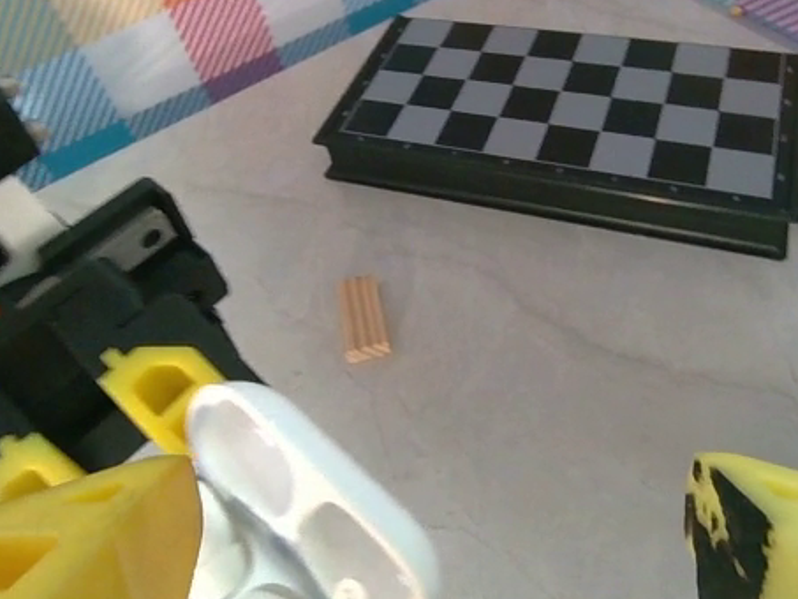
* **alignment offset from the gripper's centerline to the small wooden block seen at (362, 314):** 4.9 cm left, 18.6 cm down.
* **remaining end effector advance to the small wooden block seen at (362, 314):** 32.8 cm.
